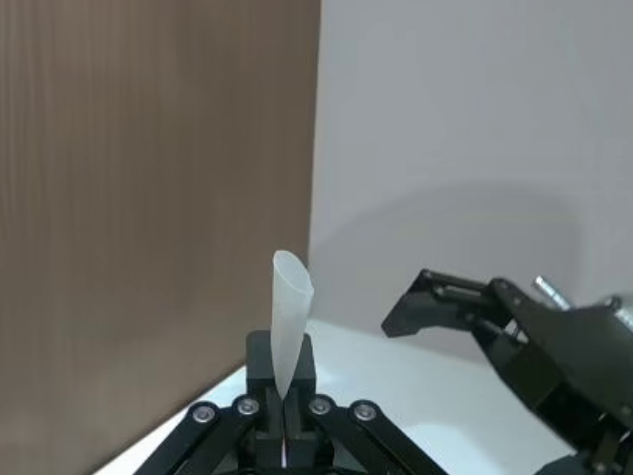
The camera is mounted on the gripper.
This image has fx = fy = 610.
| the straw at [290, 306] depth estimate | 16 centimetres |
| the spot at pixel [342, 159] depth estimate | 83 centimetres |
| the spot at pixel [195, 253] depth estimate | 63 centimetres |
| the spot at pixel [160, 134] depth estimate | 55 centimetres |
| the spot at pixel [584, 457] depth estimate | 23 centimetres |
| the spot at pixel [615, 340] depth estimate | 30 centimetres |
